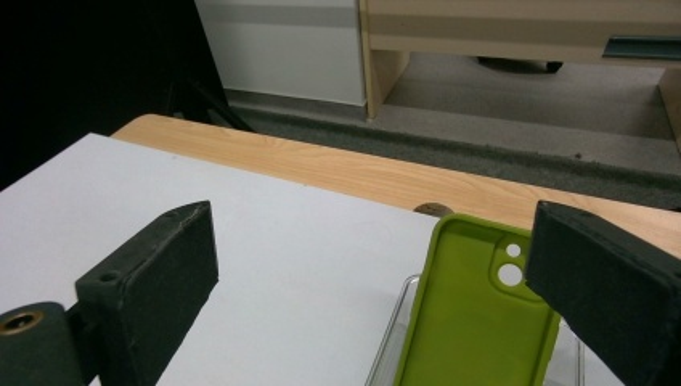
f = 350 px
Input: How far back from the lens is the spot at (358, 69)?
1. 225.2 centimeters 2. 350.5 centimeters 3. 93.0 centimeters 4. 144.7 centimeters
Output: 4.
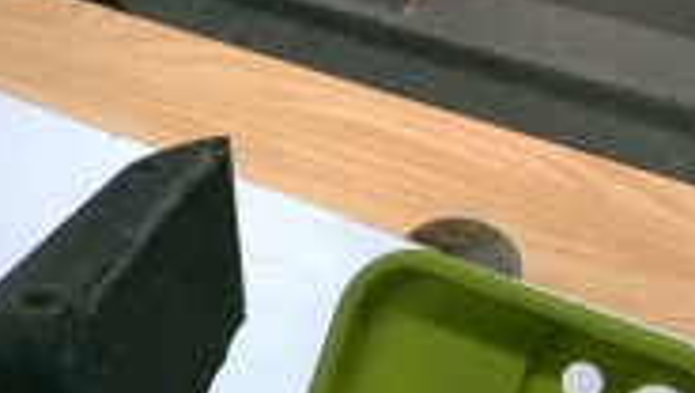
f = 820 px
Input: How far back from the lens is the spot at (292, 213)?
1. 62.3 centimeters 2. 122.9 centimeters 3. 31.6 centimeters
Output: 3.
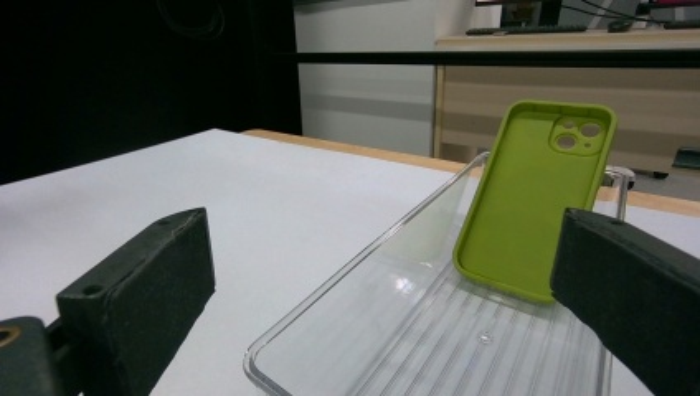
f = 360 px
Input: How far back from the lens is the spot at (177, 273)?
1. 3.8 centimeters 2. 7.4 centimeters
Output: 2.
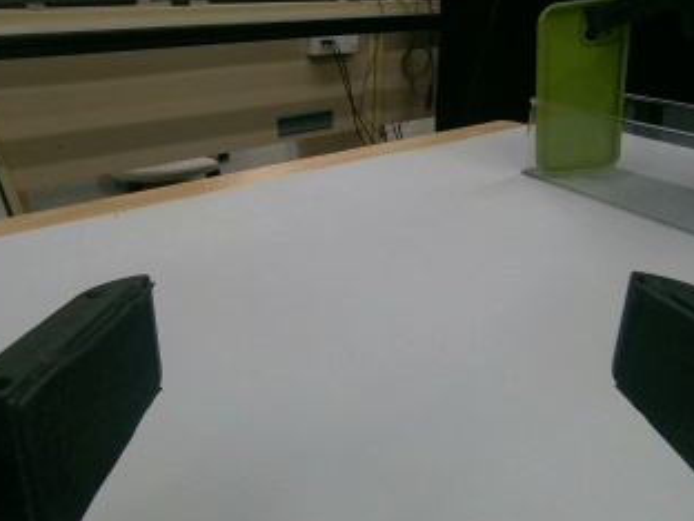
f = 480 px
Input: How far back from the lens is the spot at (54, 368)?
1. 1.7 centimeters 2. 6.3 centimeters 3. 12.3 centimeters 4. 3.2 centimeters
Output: 2.
